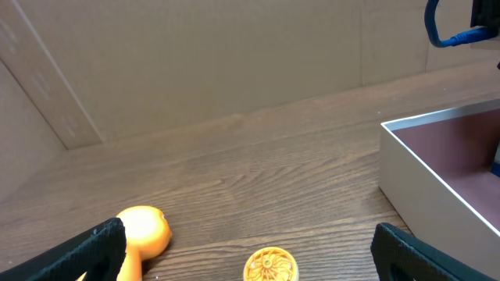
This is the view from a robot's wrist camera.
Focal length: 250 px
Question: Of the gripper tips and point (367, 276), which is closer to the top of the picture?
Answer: The gripper tips.

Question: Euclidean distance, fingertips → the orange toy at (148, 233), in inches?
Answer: About 8.9 inches.

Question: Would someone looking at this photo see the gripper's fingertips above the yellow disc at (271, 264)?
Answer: Yes.

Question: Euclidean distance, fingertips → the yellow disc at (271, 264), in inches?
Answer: About 6.5 inches.

